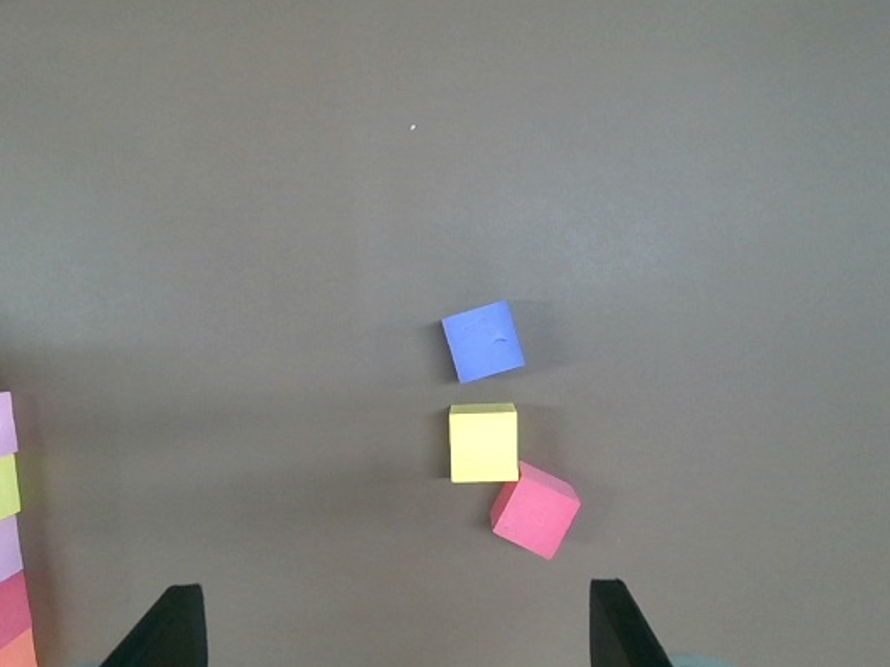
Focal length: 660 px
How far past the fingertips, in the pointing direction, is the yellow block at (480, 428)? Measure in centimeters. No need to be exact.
41 cm
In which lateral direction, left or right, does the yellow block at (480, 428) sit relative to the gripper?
right
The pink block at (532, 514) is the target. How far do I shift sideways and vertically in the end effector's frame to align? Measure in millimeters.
97 mm right / 131 mm down
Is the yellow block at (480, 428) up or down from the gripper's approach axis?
down
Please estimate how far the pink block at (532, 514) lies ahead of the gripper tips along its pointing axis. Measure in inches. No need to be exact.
16 in
